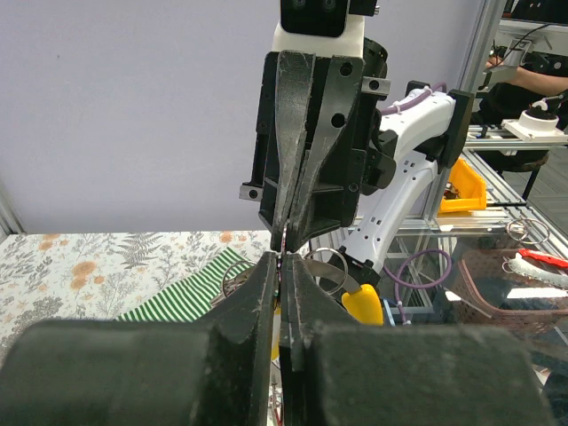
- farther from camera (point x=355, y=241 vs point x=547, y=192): point x=547, y=192
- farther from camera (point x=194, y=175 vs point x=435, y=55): point x=194, y=175
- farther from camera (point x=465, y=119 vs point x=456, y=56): point x=456, y=56
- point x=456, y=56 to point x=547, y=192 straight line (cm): 203.2
